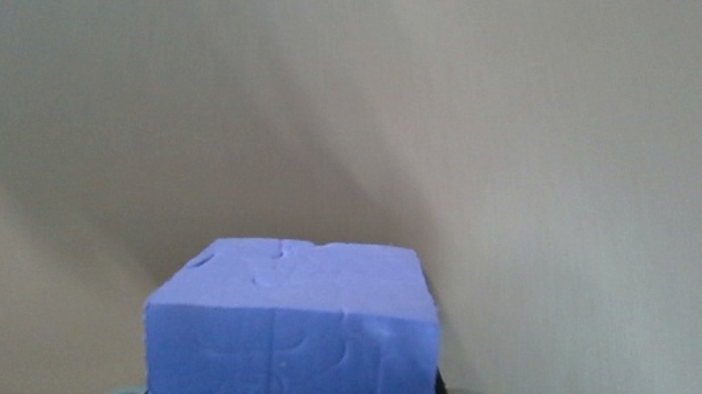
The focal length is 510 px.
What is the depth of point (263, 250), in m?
0.14
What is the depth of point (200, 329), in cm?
10.1
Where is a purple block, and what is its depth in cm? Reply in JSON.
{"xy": [291, 348], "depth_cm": 10.0}
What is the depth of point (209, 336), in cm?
10.1
